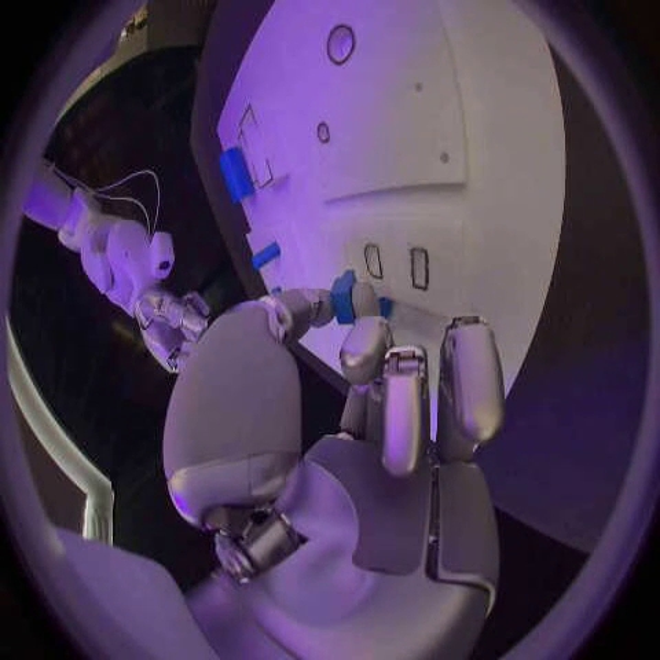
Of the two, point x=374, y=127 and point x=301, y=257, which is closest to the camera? point x=374, y=127
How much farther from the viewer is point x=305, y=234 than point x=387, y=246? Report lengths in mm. 66mm
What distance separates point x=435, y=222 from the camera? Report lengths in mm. 95mm
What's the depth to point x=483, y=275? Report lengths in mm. 89mm
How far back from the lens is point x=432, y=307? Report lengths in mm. 121mm
